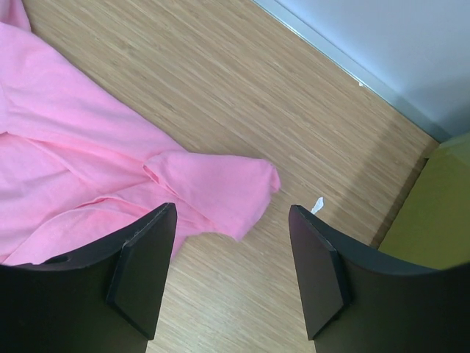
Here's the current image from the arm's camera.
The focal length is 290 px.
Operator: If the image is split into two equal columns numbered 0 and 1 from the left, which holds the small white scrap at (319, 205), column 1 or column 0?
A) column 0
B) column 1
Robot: B
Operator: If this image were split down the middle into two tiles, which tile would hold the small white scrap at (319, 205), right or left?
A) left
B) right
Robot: B
